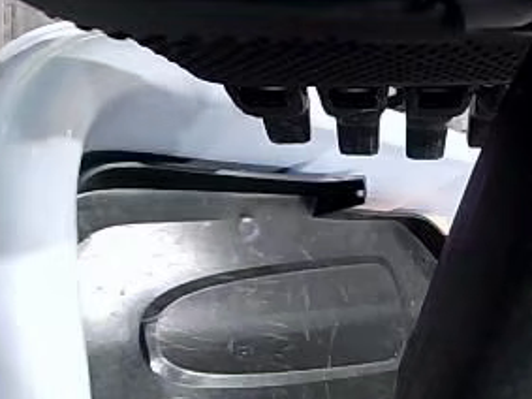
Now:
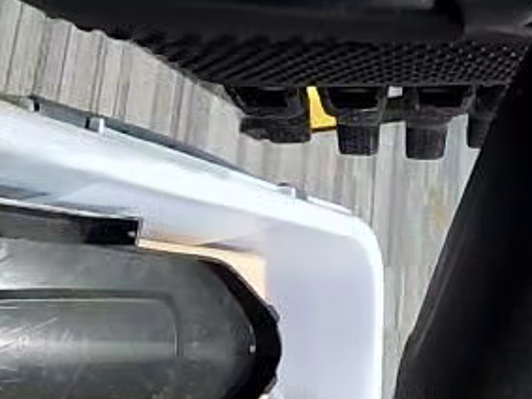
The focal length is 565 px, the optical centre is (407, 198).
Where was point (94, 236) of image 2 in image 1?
[320, 208]
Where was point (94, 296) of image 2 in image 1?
[330, 266]
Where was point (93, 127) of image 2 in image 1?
hidden
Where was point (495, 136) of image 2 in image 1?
on the gripper
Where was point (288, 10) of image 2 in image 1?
on the gripper
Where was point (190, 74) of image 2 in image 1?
on the gripper
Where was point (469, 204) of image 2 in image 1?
on the gripper
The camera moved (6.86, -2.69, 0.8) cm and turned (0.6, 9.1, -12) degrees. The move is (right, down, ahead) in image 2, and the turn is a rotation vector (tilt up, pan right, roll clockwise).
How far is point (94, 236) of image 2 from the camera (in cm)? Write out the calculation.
Match in image 1: (320, 208)
Lens distortion: small
With the camera's turn undone = (320, 208) rotated by (-0.6, -9.1, 12) degrees = (225, 186)
Disparity in x = 225 - 94 = 131 px
Pixels from centre = 225 - 407 = -182 px
Depth = (focal length * move right - pixels from centre * move ahead) / disparity = (565 * 6.86 - (-182) * 0.8) / 131 = (3875.9 - (-145.6)) / 131 = 4021.5 / 131 = 30.7 cm
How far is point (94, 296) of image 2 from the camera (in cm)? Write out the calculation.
Match in image 1: (330, 266)
Lens distortion: small
With the camera's turn undone = (330, 266) rotated by (-0.6, -9.1, 12) degrees = (222, 247)
Disparity in x = 222 - 94 = 128 px
Pixels from centre = 222 - 407 = -185 px
Depth = (focal length * move right - pixels from centre * move ahead) / disparity = (565 * 6.86 - (-185) * 0.8) / 128 = (3875.9 - (-148)) / 128 = 4023.9 / 128 = 31.4 cm
